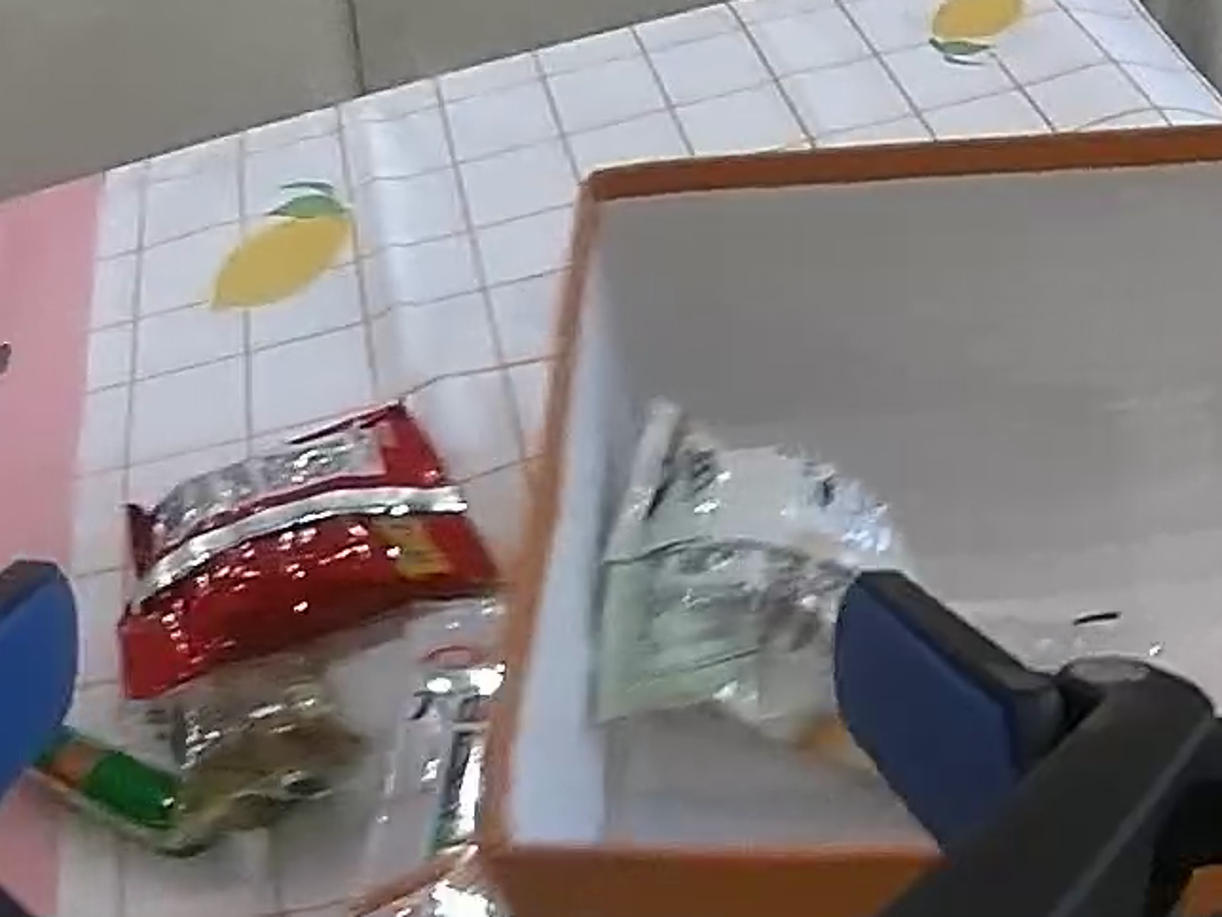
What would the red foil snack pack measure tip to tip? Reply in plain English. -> Based on the photo, the length of the red foil snack pack is estimated at 112 mm.
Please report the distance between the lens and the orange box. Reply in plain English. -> The orange box sits 408 mm from the camera.
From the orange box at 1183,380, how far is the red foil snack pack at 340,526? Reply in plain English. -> The red foil snack pack at 340,526 lies at a distance from the orange box at 1183,380 of about 270 mm.
